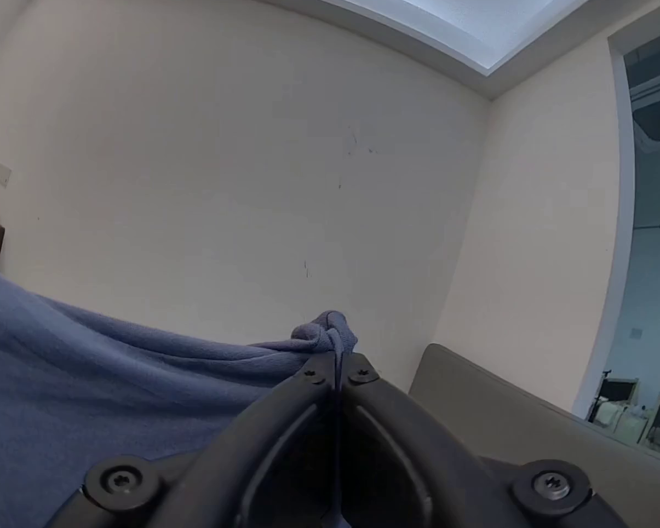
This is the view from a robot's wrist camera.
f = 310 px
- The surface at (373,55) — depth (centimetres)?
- Its depth is about 132.3 cm.
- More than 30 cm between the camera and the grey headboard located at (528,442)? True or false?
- True
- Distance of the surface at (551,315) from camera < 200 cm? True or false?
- True
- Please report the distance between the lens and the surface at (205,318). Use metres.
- It's about 1.274 m away.
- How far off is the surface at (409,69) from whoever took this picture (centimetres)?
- The depth is 135.8 cm.
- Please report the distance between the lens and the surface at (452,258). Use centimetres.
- Estimated at 144.7 cm.
